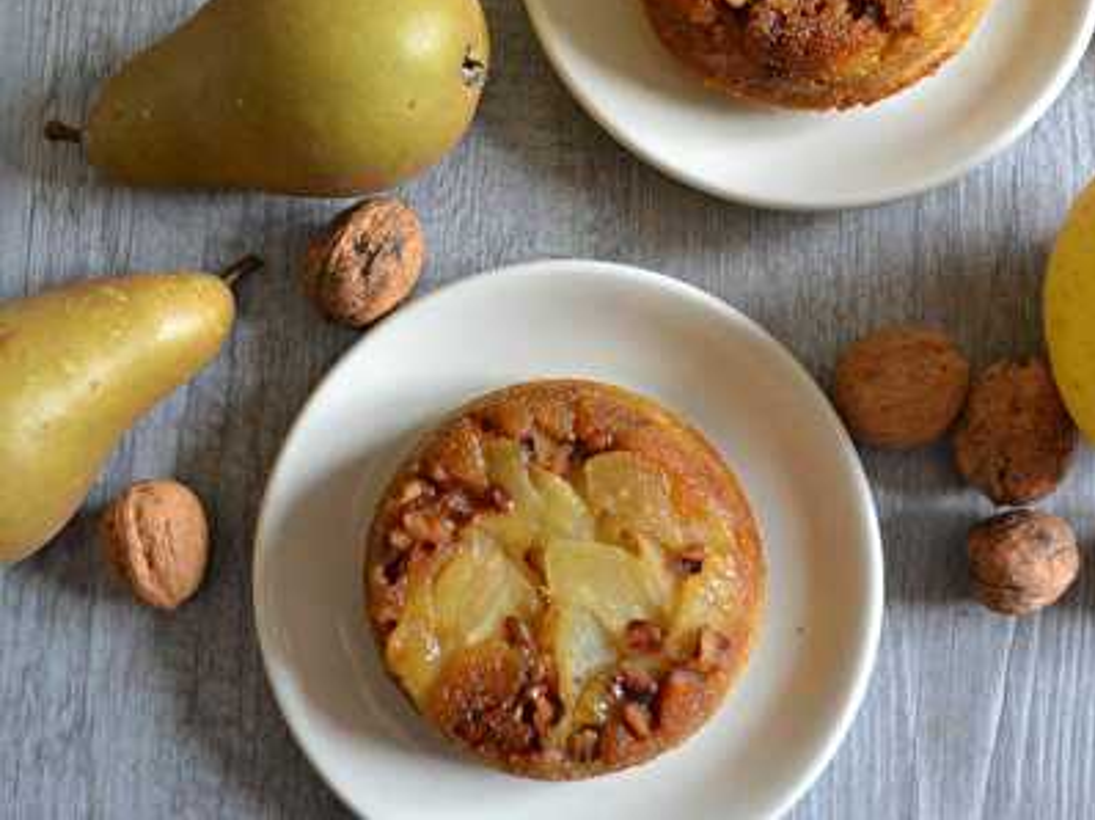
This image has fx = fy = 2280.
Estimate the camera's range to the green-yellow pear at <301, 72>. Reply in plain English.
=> The depth of the green-yellow pear at <301, 72> is 55.6 cm.
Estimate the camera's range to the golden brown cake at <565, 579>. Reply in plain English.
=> The depth of the golden brown cake at <565, 579> is 55.5 cm.
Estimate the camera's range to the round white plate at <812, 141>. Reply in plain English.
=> The depth of the round white plate at <812, 141> is 60.3 cm.
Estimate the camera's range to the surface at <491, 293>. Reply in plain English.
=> The depth of the surface at <491, 293> is 58.8 cm.
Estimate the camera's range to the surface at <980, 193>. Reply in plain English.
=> The depth of the surface at <980, 193> is 61.4 cm.
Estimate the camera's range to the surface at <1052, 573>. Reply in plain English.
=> The depth of the surface at <1052, 573> is 58.4 cm.
